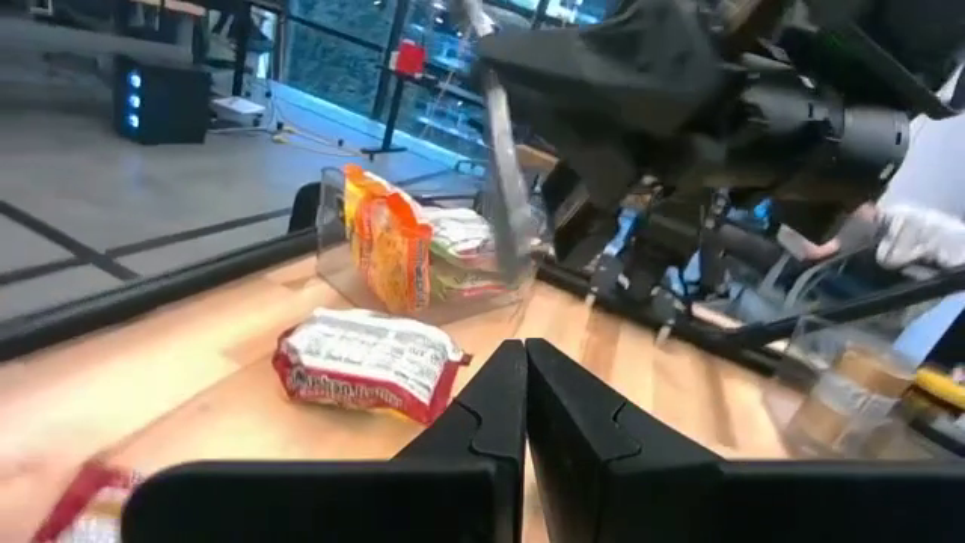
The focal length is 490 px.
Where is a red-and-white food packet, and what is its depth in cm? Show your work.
Location: (370, 361)
Opposite edges: (277, 344), (454, 378)
Size in pixels = √((454 - 277)² + (378 - 344)²) = 180 px
Physical size ≈ 12.6 cm
Depth = focal length × physical size / size in pixels = 490 × 12.6 / 180 = 34.3 cm
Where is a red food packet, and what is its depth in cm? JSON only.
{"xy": [106, 489], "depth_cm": 21.5}
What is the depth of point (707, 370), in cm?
60.5
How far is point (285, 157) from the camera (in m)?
3.671
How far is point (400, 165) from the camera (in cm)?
409.1
